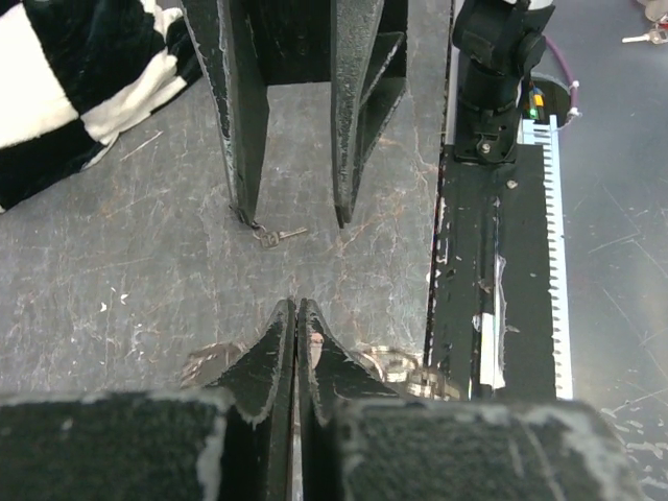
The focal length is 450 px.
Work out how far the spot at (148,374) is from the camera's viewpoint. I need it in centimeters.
Around 45 cm
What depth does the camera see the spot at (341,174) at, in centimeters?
Around 15 cm
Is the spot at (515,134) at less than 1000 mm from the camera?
Yes
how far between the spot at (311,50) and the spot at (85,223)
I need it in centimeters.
Around 46 cm
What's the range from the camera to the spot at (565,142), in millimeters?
Around 546 mm
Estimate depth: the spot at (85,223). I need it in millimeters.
Around 538 mm
